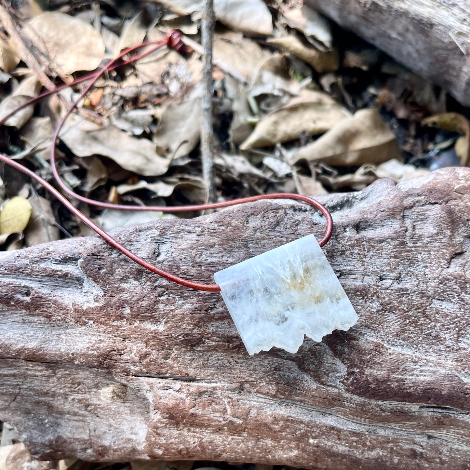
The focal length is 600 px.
### Please work out how wide the white agate pendant is. (Unit: cm)
3.1 centimetres

### Distance of the brown leaf at <113, 146> from the lens, in cm?
24.0 centimetres

### In terms of depth, which comes first from the camera: the twig at <214, 60> or the white agate pendant?
The white agate pendant

